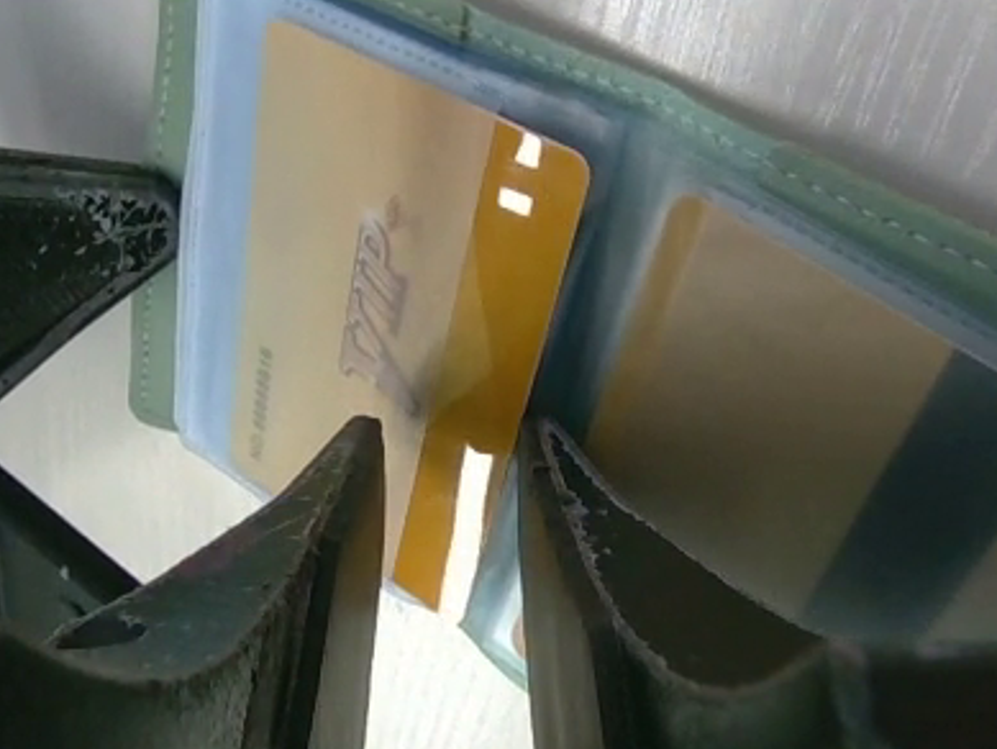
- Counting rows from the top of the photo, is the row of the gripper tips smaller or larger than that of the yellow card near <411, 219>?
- The row number is larger for the gripper tips.
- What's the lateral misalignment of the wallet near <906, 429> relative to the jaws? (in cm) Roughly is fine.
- Around 5 cm to the right.
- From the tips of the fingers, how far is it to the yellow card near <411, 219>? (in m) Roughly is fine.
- About 0.03 m from the yellow card near <411, 219>.
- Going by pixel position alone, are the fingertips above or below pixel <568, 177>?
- In the camera image, the fingertips are below pixel <568, 177>.
